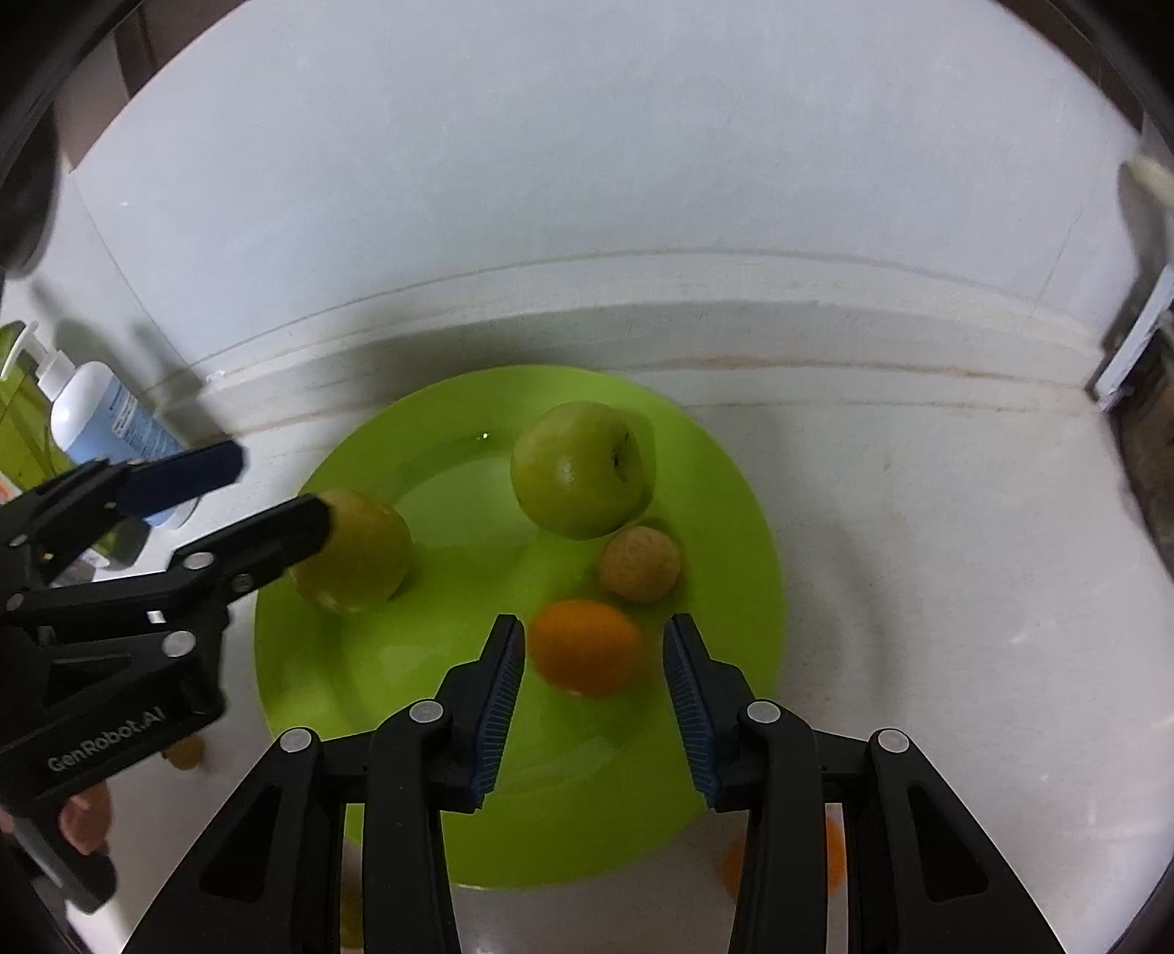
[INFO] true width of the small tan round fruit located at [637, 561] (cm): 2.8
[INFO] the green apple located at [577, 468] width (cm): 4.7
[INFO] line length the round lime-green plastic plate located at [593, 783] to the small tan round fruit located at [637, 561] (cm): 7.7
